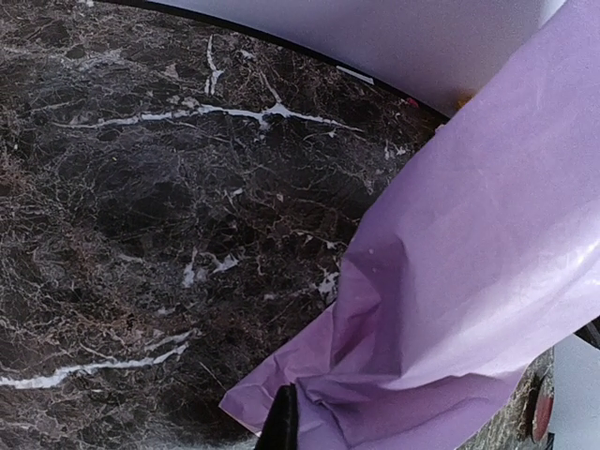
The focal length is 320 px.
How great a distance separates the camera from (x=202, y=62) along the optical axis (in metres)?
0.252

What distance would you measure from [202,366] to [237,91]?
224 mm

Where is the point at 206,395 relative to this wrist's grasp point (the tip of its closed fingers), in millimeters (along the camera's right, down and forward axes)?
(-61, 63, 104)

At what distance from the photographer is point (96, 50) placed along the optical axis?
0.203 meters

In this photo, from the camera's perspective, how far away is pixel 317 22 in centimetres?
30.9

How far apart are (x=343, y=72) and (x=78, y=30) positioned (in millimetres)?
285

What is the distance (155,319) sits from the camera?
0.193 meters

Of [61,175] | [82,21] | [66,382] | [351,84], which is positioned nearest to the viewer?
[66,382]

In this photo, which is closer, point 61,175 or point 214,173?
point 61,175

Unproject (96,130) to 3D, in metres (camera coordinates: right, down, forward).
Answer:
(-0.141, -0.069, 0.196)

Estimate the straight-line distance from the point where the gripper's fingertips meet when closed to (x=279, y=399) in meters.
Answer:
0.016

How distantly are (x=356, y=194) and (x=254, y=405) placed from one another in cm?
20.9

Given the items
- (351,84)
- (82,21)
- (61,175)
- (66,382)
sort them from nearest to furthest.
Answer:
(66,382) → (61,175) → (82,21) → (351,84)

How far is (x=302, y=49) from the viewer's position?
329 millimetres

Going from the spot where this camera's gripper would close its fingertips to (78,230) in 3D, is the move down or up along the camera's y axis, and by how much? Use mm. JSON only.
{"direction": "up", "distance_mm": 51}

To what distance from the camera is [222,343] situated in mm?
212

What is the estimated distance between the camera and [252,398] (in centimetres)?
20.1

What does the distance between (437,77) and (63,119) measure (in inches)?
17.63

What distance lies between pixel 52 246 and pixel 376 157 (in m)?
0.310

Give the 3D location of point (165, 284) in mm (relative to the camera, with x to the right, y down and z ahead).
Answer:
(-84, 39, 202)

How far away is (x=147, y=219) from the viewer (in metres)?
0.205

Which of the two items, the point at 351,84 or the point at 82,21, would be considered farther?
the point at 351,84

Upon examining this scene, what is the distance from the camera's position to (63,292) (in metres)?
0.165

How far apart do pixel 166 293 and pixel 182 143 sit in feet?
0.363

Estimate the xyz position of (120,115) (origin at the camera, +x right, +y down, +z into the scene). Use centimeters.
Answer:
(-12.8, -8.2, 20.7)

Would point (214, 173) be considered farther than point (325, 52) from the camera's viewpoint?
No

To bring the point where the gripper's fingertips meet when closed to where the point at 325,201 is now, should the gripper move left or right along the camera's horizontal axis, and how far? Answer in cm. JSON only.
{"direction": "right", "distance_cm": 2.8}
